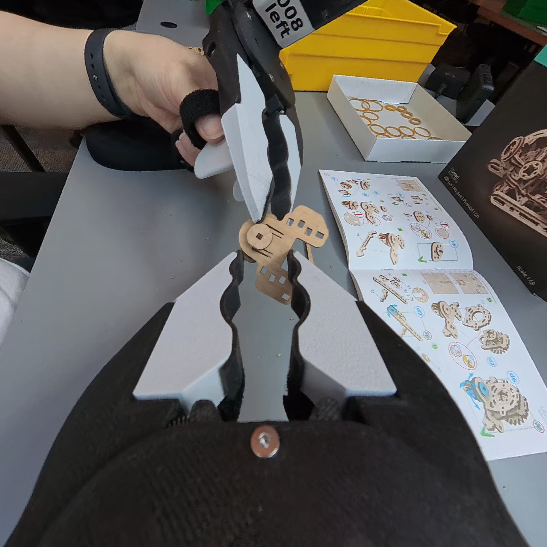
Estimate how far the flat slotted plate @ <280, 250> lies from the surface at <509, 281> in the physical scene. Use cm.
Approximately 27.2 centimetres
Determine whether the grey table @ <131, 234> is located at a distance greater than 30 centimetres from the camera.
No
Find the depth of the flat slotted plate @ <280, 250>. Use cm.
Approximately 14.2 centimetres
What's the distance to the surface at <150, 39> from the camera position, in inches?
Approximately 7.4 inches
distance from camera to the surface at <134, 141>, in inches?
Approximately 10.1 inches
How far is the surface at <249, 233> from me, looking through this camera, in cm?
Approximately 13.9 centimetres
